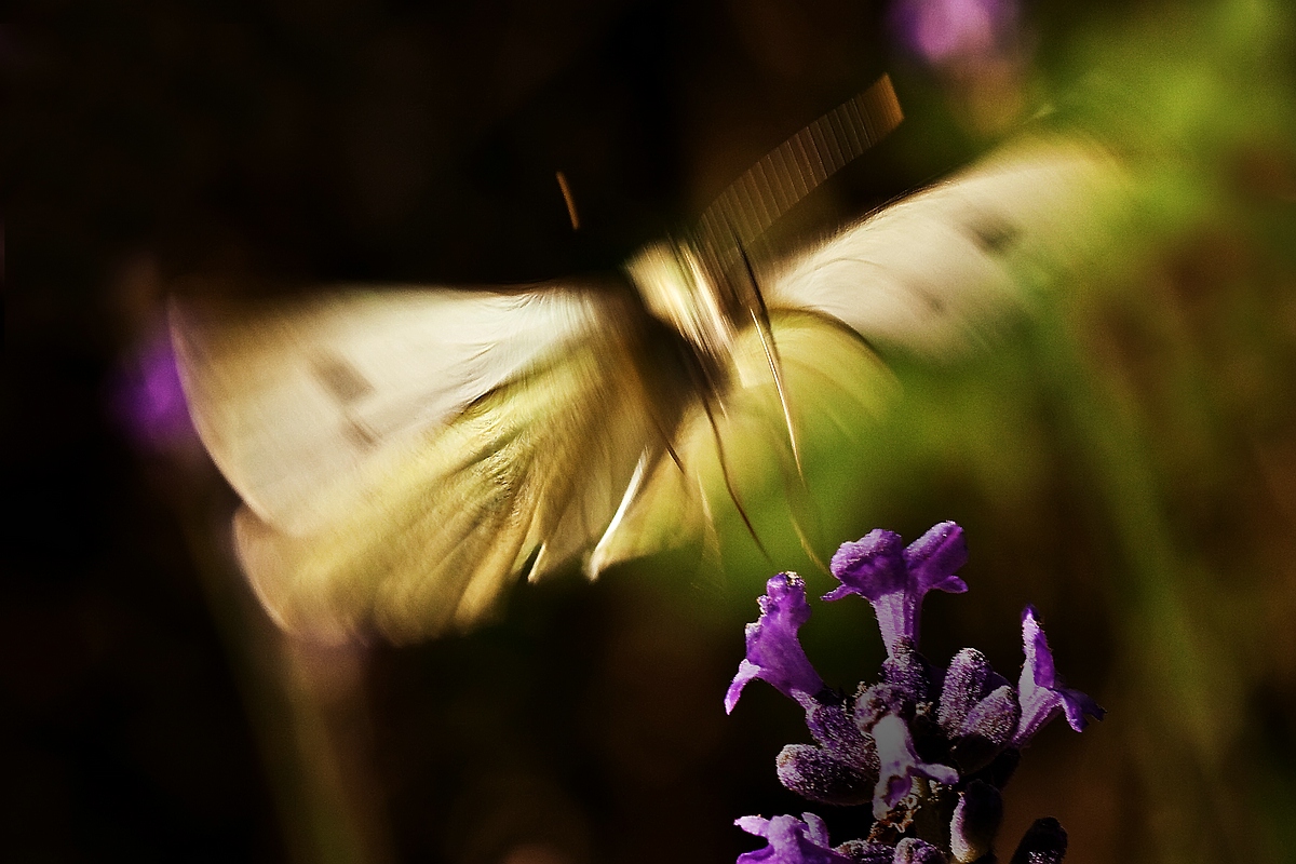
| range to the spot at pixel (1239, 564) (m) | 0.096 |
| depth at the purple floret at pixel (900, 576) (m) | 0.063 |
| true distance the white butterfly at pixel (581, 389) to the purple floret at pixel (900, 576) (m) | 0.024 |
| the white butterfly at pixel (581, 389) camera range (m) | 0.079 |
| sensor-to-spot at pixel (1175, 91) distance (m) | 0.098 |
